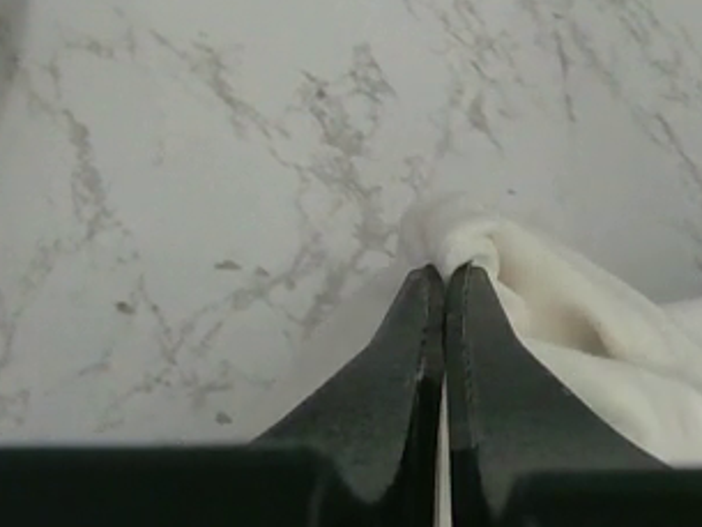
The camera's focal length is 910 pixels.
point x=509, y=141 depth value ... 62.2 cm
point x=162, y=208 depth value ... 56.2 cm
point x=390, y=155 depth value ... 60.2 cm
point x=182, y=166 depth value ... 57.5 cm
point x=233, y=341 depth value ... 53.8 cm
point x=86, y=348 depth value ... 52.4 cm
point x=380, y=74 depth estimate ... 62.6 cm
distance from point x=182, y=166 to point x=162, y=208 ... 3.1 cm
